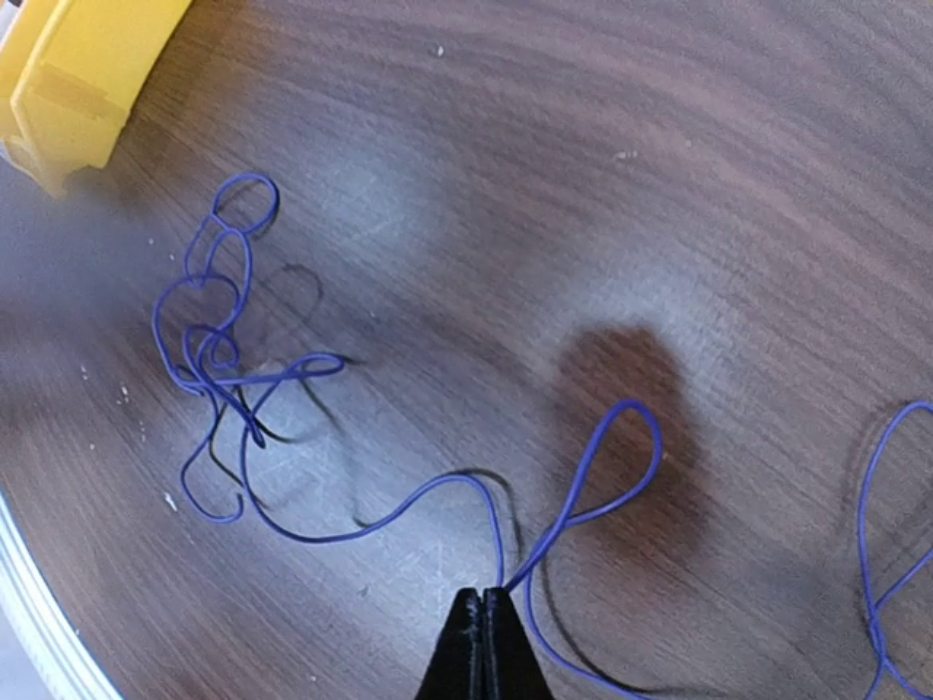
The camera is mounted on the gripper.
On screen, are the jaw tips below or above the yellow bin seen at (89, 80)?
below
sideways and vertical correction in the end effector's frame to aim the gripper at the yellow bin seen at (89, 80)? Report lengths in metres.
0.204 m to the left; 0.143 m up
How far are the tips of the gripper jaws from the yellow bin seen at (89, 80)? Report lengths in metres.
0.294 m
